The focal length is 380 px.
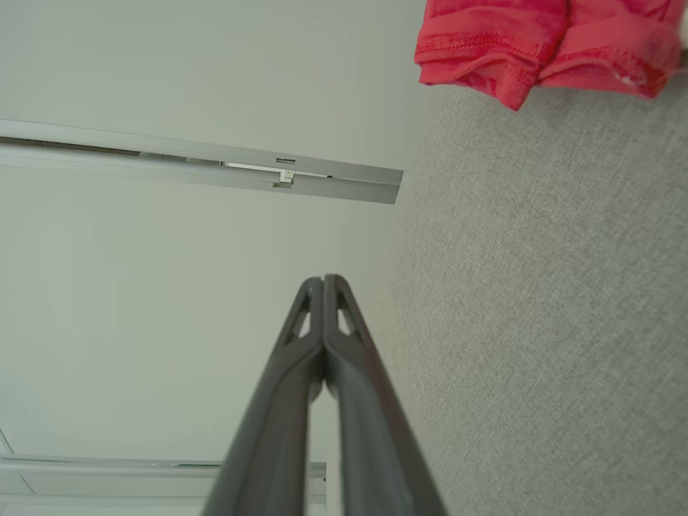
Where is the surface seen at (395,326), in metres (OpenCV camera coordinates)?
(0.049, 0.067, 0.377)

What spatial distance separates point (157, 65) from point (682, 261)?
692mm

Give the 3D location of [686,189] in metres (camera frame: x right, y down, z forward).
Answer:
(0.118, -0.024, 0.137)

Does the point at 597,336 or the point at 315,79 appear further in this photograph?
the point at 315,79

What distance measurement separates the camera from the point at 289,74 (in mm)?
624

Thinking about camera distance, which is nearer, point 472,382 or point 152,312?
point 472,382

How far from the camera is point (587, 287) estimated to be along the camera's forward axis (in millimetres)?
173

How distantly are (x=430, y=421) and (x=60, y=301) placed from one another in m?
0.877

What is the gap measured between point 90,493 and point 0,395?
0.556 m

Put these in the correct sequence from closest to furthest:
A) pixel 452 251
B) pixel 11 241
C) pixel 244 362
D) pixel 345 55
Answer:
pixel 452 251, pixel 345 55, pixel 11 241, pixel 244 362

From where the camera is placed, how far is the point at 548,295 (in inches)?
7.59

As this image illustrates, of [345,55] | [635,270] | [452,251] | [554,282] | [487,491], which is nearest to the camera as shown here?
[635,270]

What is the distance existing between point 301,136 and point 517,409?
1.927 feet

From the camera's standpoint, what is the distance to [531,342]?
0.201 meters

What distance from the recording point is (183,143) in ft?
2.172

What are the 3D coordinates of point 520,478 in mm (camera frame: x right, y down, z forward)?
(90, 113, 201)

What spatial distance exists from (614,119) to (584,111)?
0.059ft

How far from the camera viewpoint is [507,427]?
0.697ft

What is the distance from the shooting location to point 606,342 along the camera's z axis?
0.532ft

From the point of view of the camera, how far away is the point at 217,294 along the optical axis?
2.819 ft

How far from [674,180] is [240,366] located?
0.995 meters

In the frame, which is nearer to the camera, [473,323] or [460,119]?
[473,323]

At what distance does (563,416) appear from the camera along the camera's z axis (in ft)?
0.587
